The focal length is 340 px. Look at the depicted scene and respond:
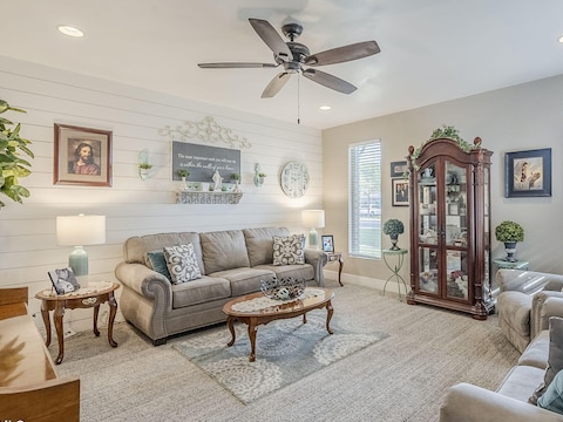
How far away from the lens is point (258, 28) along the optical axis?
2158mm

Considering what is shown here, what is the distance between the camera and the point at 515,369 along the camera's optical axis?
1.74 metres

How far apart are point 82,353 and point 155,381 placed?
998mm

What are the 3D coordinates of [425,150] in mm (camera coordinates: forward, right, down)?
(4148, 1813, -761)

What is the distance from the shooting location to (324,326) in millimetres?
3652

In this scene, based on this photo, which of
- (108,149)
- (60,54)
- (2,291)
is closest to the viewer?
(2,291)

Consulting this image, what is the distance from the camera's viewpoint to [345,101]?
4414 millimetres

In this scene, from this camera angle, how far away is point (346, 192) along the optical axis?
5702 mm

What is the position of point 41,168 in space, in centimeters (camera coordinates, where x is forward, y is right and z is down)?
(363, -233, -43)

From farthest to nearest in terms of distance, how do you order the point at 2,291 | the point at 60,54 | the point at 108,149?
the point at 108,149 → the point at 60,54 → the point at 2,291

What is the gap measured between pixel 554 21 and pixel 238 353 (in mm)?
3688

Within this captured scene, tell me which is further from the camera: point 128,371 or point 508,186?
point 508,186

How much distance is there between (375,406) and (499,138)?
337 cm

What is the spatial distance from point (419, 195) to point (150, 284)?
127 inches

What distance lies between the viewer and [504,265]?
11.6ft

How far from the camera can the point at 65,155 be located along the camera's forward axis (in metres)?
3.75

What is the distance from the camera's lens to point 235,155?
16.3 feet

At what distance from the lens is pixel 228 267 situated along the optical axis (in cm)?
440

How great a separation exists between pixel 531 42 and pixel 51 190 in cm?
470

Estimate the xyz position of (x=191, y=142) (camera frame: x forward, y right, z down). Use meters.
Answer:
(4.60, -1.15, -0.90)

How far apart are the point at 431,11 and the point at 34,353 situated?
303 cm

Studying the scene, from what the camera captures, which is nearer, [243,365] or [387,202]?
[243,365]
